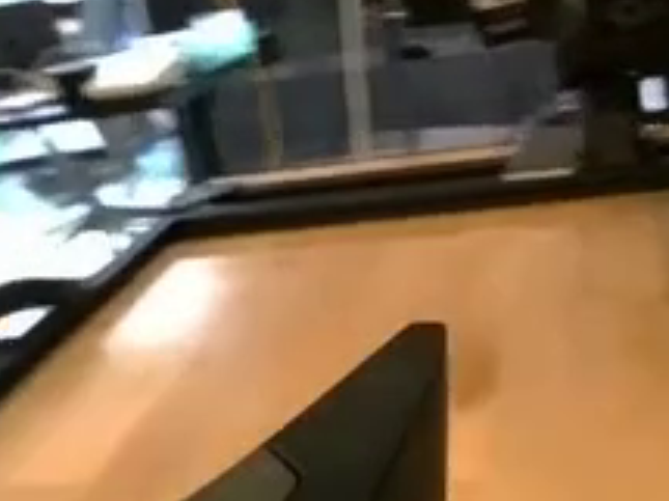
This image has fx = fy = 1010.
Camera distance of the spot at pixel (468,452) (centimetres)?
45.4 centimetres

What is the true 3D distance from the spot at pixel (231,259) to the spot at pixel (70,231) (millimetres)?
2878 millimetres

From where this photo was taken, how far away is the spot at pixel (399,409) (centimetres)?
8.3 centimetres

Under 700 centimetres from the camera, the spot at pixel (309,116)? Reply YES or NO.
YES

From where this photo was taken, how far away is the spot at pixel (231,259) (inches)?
30.4 inches

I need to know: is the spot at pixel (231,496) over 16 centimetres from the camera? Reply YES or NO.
NO

